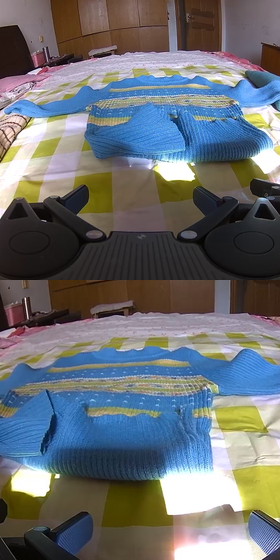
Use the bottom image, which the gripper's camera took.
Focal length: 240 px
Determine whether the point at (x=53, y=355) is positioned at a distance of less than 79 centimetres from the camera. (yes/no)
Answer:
Yes
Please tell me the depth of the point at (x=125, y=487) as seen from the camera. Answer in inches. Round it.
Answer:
Roughly 8 inches.
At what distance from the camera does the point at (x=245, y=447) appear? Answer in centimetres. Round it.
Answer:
The camera is 22 centimetres from the point at (x=245, y=447).
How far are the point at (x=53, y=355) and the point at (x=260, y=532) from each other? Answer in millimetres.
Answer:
617 millimetres or so.
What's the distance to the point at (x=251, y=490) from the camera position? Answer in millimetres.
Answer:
About 176 millimetres from the camera.
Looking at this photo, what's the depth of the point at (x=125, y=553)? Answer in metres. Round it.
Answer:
It's about 0.15 metres away.
